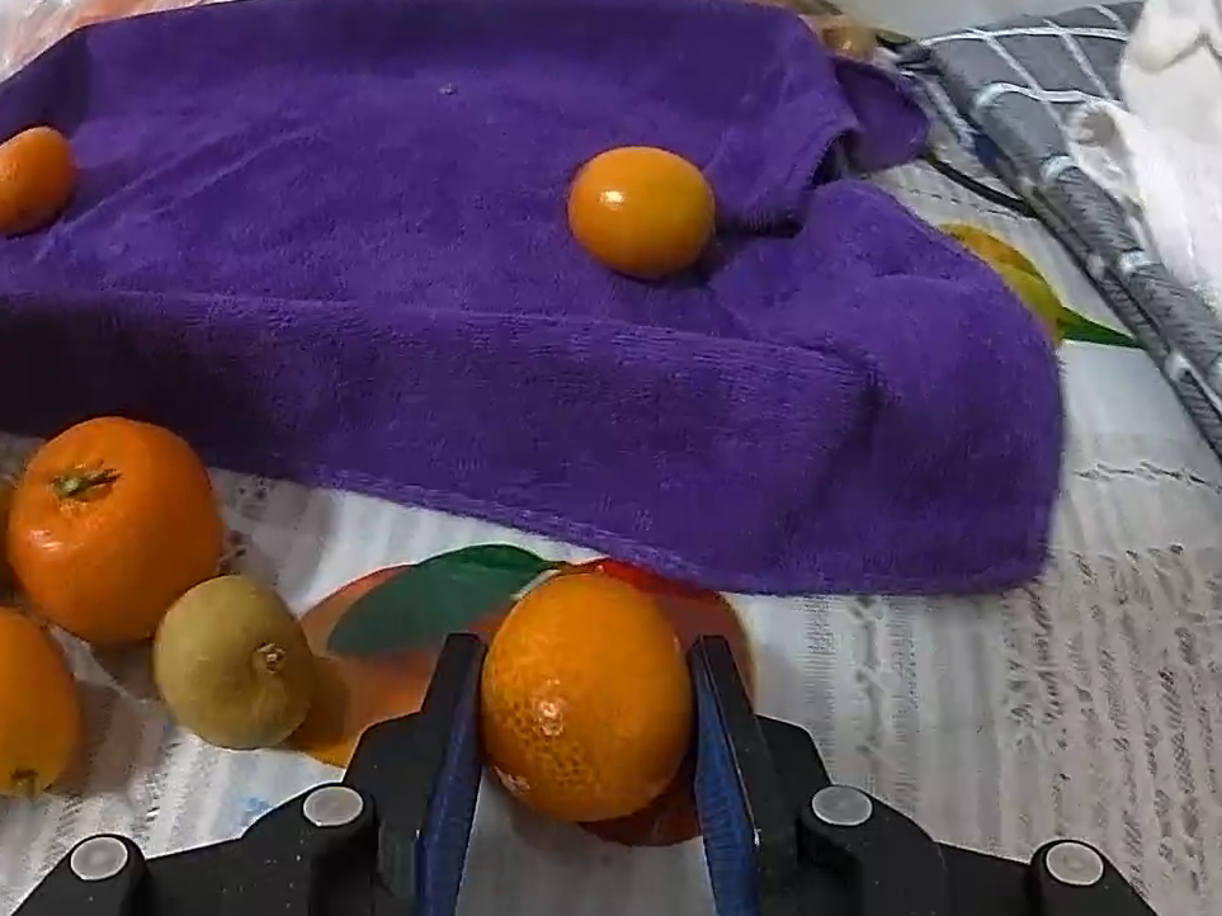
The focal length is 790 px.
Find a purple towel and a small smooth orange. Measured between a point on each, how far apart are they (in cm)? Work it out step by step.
Purple towel: pixel (314, 258), depth ≈ 19.8 cm
Small smooth orange: pixel (637, 212), depth ≈ 17.4 cm
Offset in the image plane ≈ 8.5 cm
Depth offset = 19.8 − 17.4 = 2.4 cm
Distance = √(offset in the image plane² + depth offset²) = √(8.5² + 2.4²) = 8.8 cm
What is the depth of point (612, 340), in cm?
12.8
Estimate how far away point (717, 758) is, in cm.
8.7
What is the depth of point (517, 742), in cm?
9.9
